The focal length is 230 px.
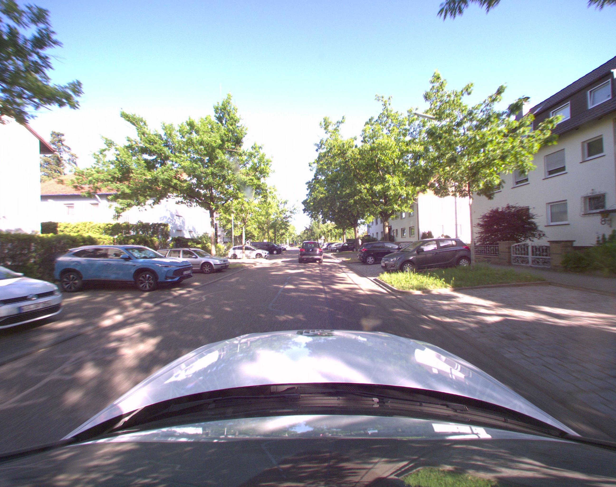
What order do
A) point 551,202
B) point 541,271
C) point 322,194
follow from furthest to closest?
1. point 322,194
2. point 551,202
3. point 541,271

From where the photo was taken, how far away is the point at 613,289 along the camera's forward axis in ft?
17.8

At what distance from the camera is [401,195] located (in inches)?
661

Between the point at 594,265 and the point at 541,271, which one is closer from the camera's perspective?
the point at 594,265

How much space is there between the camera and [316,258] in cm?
1645

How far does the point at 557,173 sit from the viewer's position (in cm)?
1305

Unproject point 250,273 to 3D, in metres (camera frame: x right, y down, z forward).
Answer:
(-3.29, 1.65, 12.32)

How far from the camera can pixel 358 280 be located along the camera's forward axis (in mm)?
9391

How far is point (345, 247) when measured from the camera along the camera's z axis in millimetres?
33479

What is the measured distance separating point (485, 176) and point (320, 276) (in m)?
7.17

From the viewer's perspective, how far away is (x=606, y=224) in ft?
35.7

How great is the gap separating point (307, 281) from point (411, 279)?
147 inches

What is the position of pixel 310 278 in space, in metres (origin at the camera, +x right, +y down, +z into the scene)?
(-0.07, 1.51, 9.85)

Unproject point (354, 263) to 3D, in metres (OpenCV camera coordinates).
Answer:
(2.99, 1.50, 16.25)

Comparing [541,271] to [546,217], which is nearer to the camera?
[541,271]

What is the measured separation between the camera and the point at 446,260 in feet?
33.1

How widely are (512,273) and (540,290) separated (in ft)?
4.76

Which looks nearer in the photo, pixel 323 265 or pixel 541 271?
pixel 541 271

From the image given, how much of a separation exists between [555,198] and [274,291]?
1663 cm

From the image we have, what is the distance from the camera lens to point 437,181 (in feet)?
31.8

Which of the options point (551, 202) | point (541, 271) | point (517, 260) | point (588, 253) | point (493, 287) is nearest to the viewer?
point (493, 287)

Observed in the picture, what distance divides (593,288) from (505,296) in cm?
216

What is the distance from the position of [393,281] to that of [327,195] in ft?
46.9
